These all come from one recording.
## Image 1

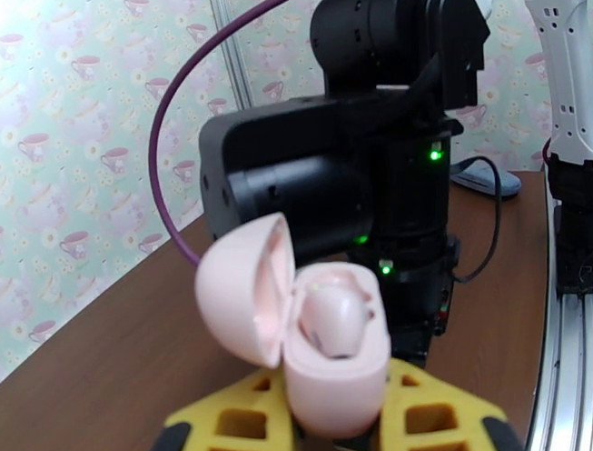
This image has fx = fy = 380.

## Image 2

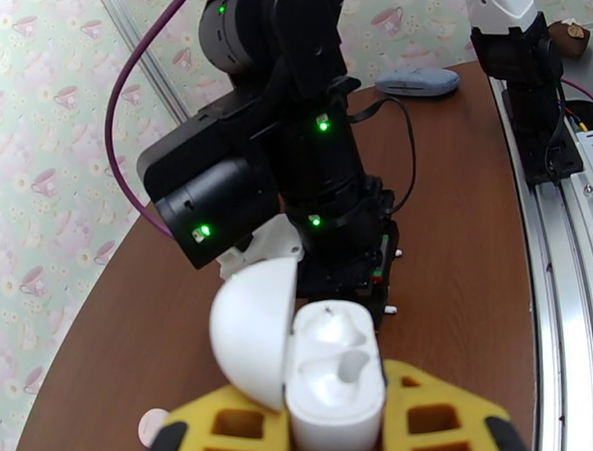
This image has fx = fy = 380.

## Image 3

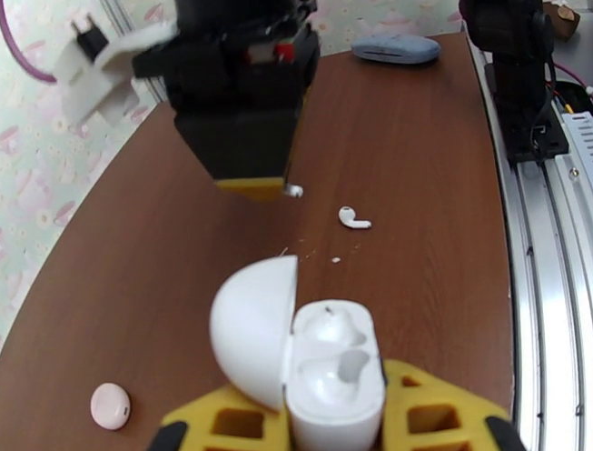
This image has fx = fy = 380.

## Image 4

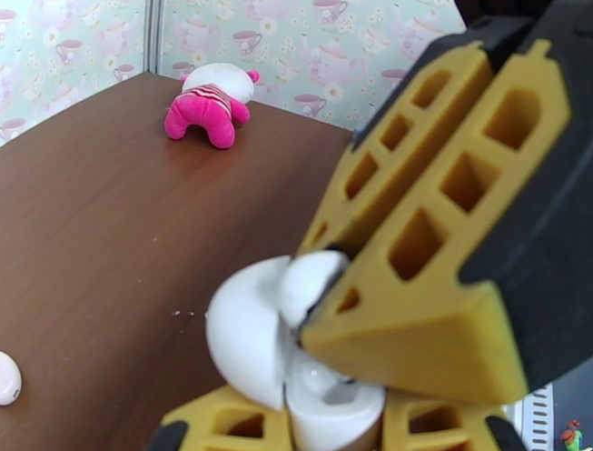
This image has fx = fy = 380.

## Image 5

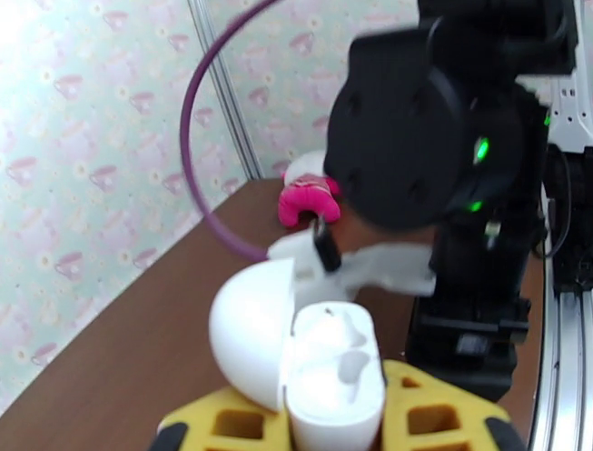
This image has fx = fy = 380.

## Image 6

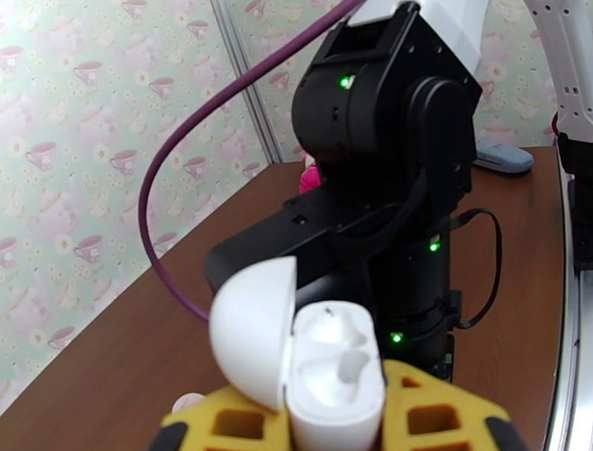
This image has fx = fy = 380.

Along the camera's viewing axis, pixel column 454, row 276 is 16.7 inches out.
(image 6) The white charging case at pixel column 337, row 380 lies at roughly 2.8 inches from the camera.
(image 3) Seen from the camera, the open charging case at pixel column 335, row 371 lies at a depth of 2.7 inches.
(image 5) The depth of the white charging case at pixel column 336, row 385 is 2.8 inches.
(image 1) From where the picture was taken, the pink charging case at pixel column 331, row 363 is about 2.4 inches away.
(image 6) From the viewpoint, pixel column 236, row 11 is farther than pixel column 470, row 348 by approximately 22.6 inches.
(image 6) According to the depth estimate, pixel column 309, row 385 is 2.8 inches from the camera.
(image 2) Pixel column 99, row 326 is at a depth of 21.5 inches.
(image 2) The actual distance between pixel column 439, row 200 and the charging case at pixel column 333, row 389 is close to 13.9 inches.
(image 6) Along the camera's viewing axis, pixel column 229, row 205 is 33.8 inches out.
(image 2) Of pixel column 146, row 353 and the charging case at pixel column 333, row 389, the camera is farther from pixel column 146, row 353.
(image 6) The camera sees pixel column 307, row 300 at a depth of 6.0 inches.
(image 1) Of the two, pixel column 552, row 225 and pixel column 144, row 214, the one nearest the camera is pixel column 552, row 225.
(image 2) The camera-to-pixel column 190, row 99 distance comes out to 36.5 inches.
